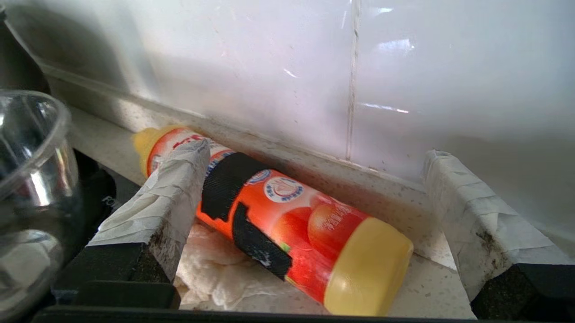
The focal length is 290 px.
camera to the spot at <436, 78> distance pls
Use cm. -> The camera is 14.0 cm from the spot at <436, 78>.
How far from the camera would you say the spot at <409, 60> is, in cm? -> Estimated at 14.3 cm.
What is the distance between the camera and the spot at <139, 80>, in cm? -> 29.3 cm or so.
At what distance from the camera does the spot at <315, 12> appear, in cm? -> 15.7 cm or so.
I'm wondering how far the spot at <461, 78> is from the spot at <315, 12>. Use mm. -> Roughly 81 mm in a straight line.
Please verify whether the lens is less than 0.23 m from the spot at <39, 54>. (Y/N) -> N
